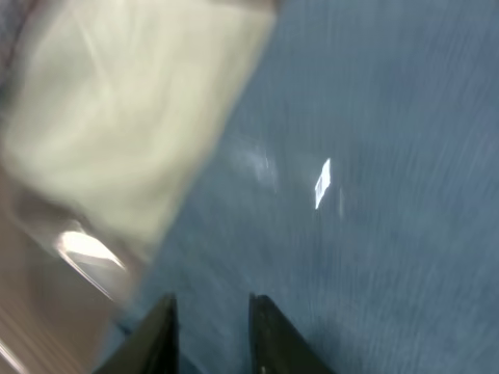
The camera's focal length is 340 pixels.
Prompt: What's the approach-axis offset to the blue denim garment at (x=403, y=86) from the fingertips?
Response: Roughly 2.5in.

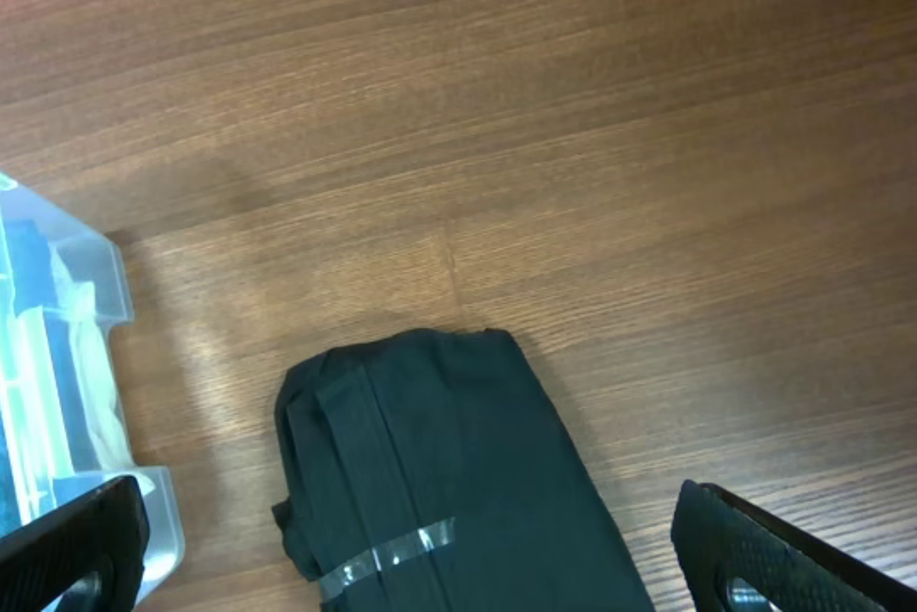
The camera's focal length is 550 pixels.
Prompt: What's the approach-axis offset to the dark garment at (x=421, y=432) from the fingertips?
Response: Roughly 7.3in.

